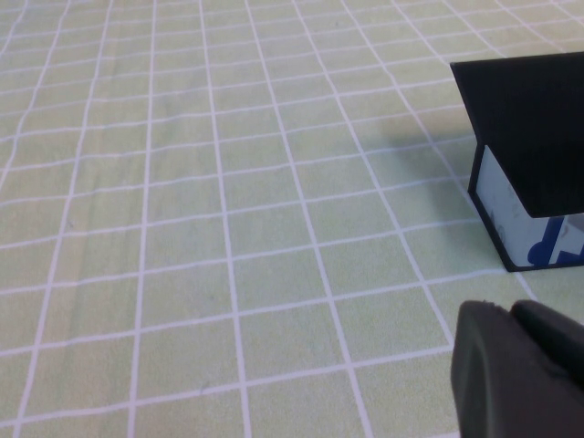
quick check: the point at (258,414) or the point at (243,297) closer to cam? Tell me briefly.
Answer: The point at (258,414) is in front.
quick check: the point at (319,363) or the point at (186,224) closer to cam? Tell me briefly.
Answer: The point at (319,363) is in front.
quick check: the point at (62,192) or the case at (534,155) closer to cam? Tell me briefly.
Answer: The case at (534,155) is in front.
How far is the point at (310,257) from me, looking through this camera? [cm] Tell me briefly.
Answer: It's 29.5cm away.
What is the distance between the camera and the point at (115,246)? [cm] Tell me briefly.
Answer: 30.9cm.
